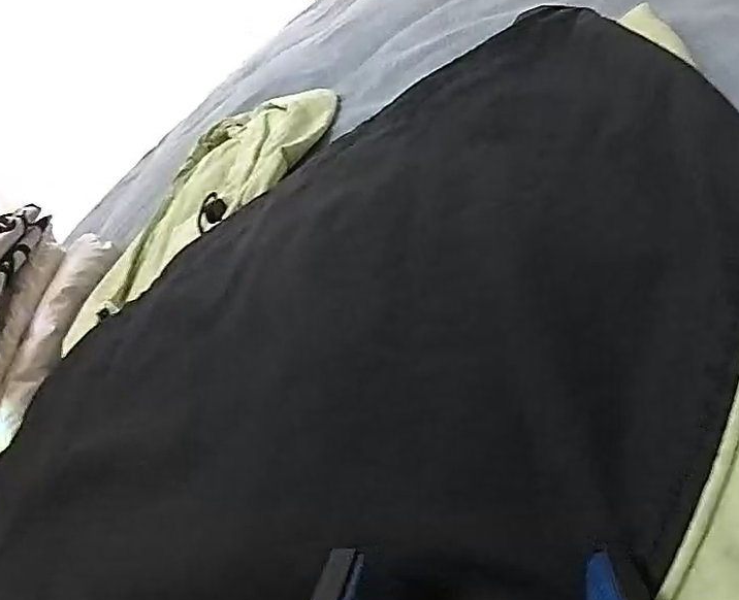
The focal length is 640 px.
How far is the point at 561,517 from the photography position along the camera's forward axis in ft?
0.405

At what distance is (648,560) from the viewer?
0.107m

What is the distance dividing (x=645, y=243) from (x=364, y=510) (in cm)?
9.7

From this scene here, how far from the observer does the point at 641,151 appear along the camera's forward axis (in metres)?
0.165

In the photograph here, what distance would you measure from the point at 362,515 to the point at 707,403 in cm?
8.7

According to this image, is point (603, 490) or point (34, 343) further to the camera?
point (34, 343)

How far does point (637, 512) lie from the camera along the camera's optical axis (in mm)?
114

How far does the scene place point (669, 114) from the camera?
166 mm

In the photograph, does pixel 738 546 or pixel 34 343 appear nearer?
pixel 738 546

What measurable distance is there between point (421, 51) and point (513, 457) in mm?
365

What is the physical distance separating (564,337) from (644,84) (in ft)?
0.318

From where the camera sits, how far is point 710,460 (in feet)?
0.354

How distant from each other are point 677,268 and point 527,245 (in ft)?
0.151

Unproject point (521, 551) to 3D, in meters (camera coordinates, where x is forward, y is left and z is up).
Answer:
(0.124, -0.032, -0.053)

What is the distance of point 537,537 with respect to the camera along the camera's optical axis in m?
0.124

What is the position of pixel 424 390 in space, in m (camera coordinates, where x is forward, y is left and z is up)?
(0.165, -0.014, -0.024)

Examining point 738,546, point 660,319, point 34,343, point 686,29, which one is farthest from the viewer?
point 34,343

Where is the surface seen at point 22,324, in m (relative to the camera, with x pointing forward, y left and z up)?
(0.648, 0.398, -0.011)

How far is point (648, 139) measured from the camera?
0.166 m

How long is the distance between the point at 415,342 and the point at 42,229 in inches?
28.58

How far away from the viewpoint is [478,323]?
16.6cm

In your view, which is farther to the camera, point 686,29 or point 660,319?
point 686,29

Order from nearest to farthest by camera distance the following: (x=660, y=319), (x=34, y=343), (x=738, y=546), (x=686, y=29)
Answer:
1. (x=738, y=546)
2. (x=660, y=319)
3. (x=686, y=29)
4. (x=34, y=343)
